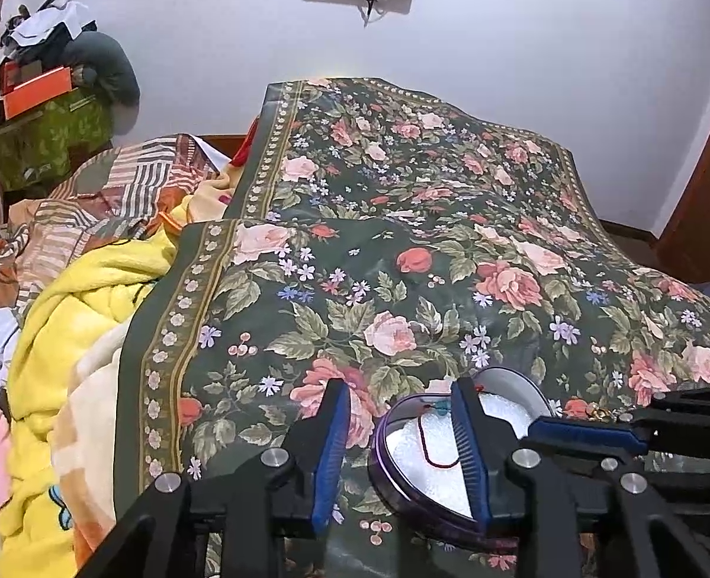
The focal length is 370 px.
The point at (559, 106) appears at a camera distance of 1353 mm.
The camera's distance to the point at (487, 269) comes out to 284 mm.
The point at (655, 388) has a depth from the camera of 227 mm.
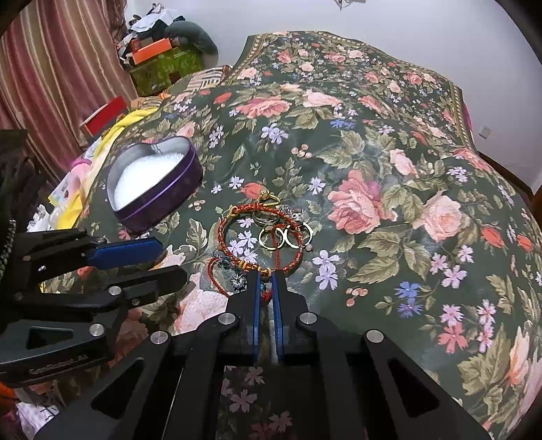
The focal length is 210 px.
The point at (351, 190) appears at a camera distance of 170 mm.
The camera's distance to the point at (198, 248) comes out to 156 mm.
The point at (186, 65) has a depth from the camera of 1235 mm.
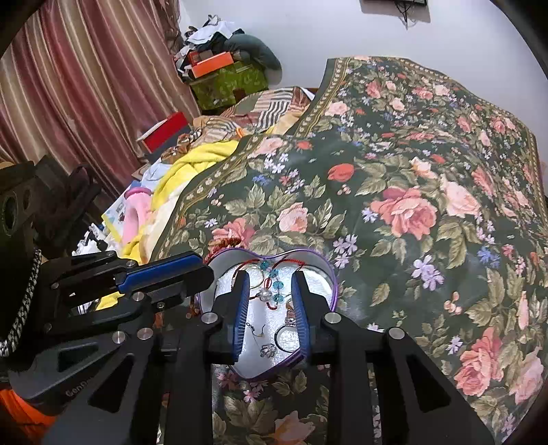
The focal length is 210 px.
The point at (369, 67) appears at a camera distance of 413 mm.
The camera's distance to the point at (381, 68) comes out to 408 mm.
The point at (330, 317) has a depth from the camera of 78 mm.
